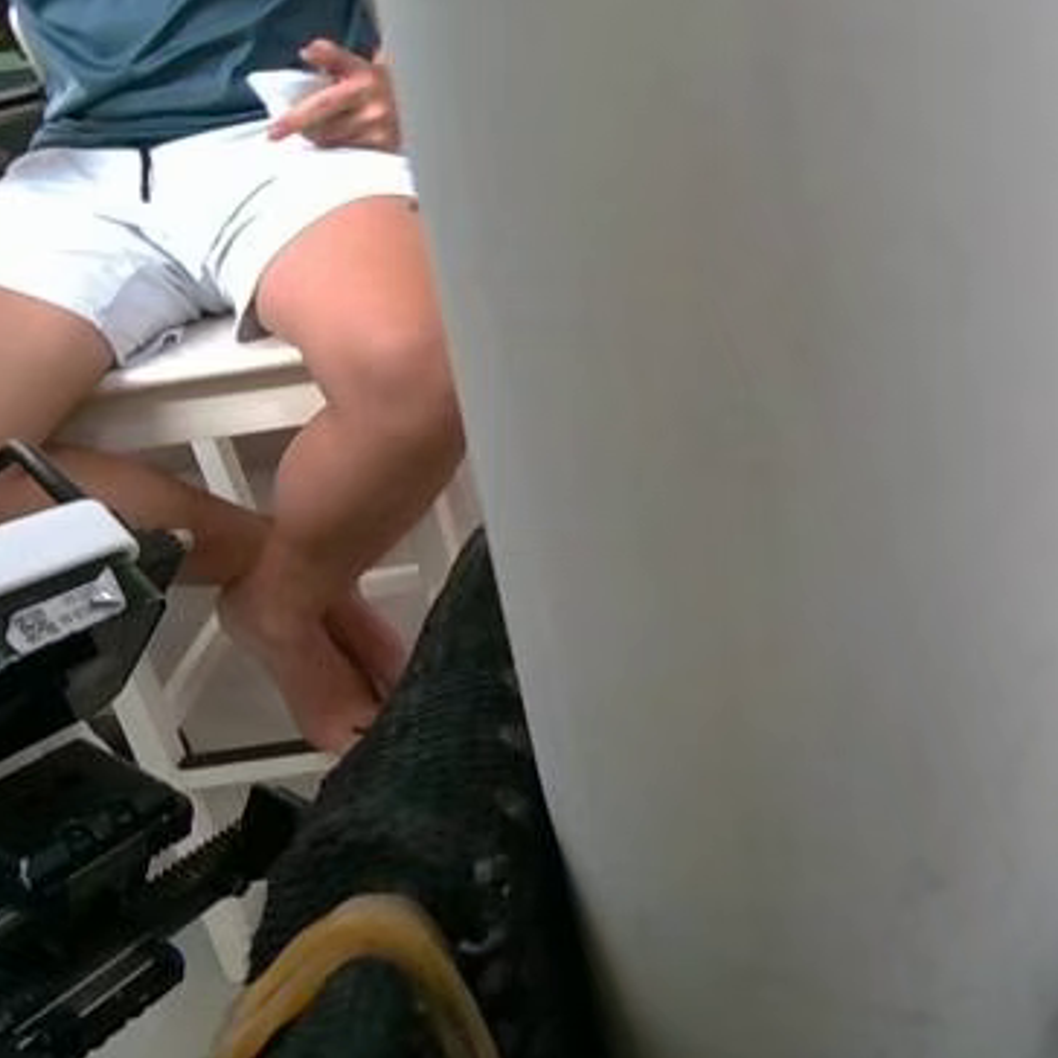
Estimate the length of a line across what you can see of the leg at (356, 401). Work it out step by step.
Actual size: about 44.1 cm
Endpoints: (321, 745), (378, 198)
Size in the image = sqrt((378 - 321)^2 + (745 - 198)^2) = 550 px
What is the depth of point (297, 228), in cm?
87.5
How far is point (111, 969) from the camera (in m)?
0.23
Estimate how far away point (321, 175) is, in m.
0.90
